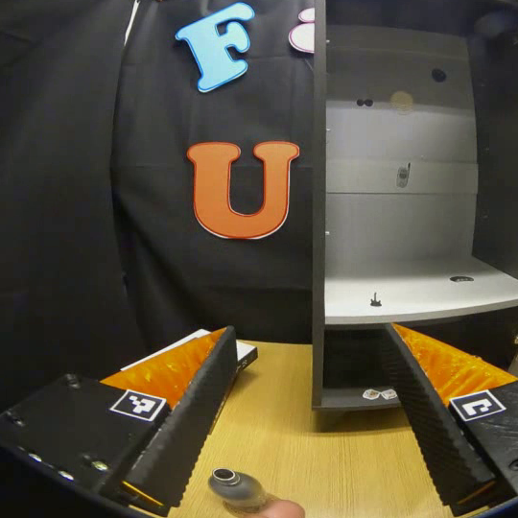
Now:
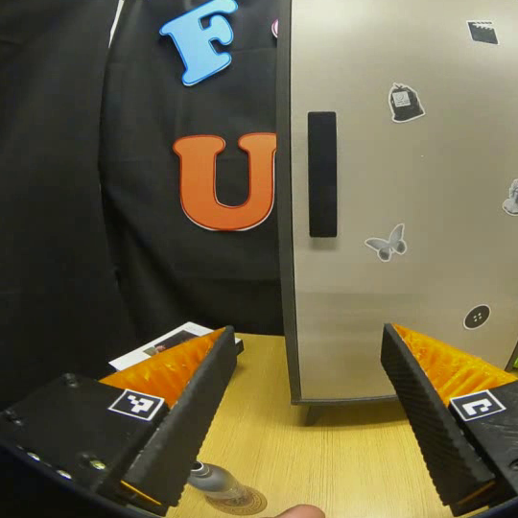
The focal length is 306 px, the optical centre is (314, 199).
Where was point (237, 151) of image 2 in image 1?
[252, 159]
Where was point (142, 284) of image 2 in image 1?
[150, 290]
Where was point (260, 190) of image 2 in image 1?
[274, 199]
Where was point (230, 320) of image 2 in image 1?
[238, 326]
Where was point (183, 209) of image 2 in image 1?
[196, 216]
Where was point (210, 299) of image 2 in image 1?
[222, 308]
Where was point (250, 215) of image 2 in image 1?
[264, 223]
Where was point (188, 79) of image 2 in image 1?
[203, 85]
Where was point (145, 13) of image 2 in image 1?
[160, 17]
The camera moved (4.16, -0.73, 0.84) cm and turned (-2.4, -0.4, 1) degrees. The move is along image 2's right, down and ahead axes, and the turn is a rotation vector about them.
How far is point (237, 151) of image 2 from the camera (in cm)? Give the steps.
Match in image 1: (252, 159)
Lens distortion: too large to triangulate
Estimated depth: about 77.4 cm
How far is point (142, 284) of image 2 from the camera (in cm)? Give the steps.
Match in image 1: (150, 290)
Lens distortion: too large to triangulate
Estimated depth: about 79.0 cm
